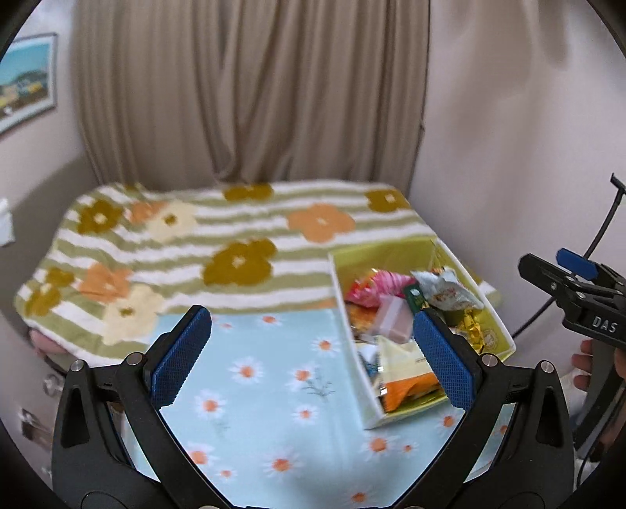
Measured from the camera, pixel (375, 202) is 1215 mm away.
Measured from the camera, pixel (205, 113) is 1144 mm away.
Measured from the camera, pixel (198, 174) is 1359 mm away.
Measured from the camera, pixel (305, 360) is 398 mm away.
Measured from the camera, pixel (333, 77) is 1098 mm away.
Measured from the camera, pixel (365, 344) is 359 mm away.
